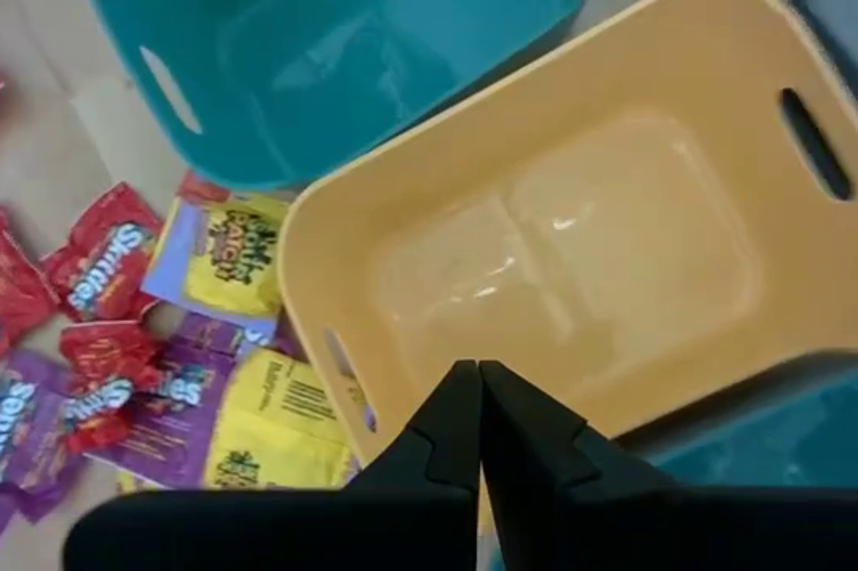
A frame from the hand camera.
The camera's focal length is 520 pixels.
(1) Gripper-to-teal bin at 329,72 alignment offset, please.
Solution: 0.064 meters to the left and 0.067 meters up to line up with the teal bin at 329,72.
(2) Compute the distance along the gripper's forward axis from the finger tips to the empty orange bin at 616,254.
Solution: The empty orange bin at 616,254 is 0.146 meters ahead.
(3) Give the depth of the teal bin at 329,72 relative to the camera.
Solution: It's 0.278 meters away.
